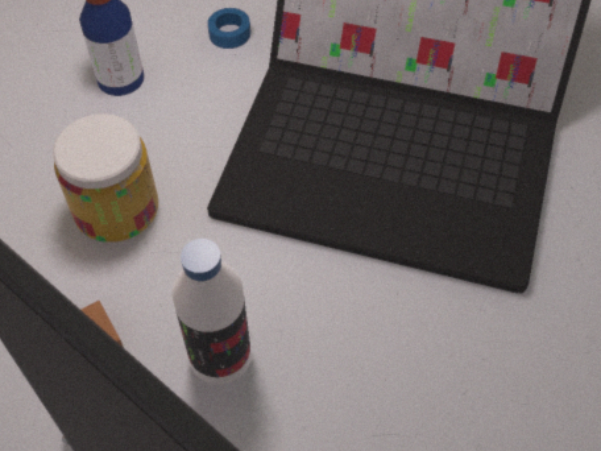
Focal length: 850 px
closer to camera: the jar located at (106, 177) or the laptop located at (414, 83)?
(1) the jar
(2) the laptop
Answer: (1)
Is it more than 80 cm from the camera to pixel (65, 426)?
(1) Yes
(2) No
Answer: (2)
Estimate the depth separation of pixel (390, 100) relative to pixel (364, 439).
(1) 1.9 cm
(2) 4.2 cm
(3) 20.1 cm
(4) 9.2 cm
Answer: (3)
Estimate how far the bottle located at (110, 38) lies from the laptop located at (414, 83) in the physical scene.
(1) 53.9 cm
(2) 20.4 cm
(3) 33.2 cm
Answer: (3)
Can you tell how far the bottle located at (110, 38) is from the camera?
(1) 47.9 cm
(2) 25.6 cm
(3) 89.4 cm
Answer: (3)
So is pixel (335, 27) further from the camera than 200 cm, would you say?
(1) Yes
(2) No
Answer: (2)
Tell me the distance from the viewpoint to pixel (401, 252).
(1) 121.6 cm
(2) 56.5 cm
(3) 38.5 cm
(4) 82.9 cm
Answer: (4)
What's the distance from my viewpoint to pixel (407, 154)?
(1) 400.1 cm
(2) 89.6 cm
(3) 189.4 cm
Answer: (2)
